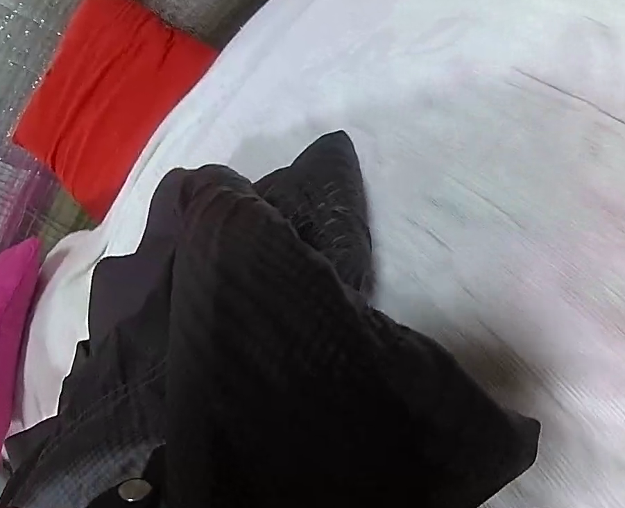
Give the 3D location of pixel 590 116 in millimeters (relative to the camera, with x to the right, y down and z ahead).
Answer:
(127, -65, 157)

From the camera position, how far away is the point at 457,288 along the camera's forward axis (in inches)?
6.80

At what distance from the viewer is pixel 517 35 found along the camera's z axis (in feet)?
0.670

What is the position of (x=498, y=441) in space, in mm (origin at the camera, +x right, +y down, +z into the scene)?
(45, 43, 88)

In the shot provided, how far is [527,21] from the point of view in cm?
20.2

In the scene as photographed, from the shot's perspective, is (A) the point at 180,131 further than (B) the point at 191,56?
No

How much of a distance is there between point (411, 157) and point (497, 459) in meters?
0.173

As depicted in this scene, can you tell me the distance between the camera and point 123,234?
21.72 inches

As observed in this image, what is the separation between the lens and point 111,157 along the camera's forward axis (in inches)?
28.07

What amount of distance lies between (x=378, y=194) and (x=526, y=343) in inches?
4.74

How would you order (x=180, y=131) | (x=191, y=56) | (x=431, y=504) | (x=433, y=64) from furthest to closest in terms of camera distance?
(x=191, y=56) → (x=180, y=131) → (x=433, y=64) → (x=431, y=504)

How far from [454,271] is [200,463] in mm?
135

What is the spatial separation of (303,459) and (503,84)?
20.7cm

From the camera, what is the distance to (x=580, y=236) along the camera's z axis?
0.143m

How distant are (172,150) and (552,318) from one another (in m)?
0.518

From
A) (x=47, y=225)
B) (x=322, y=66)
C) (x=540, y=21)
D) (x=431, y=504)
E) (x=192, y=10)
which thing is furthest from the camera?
(x=47, y=225)

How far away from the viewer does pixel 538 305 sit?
143mm

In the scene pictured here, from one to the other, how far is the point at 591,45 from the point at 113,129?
0.754 m

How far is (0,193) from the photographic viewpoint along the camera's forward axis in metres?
0.854

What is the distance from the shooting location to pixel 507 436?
89 mm

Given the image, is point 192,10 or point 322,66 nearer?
point 322,66

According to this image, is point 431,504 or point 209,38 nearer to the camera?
point 431,504

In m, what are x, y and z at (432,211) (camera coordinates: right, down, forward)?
(0.058, -0.021, 0.201)
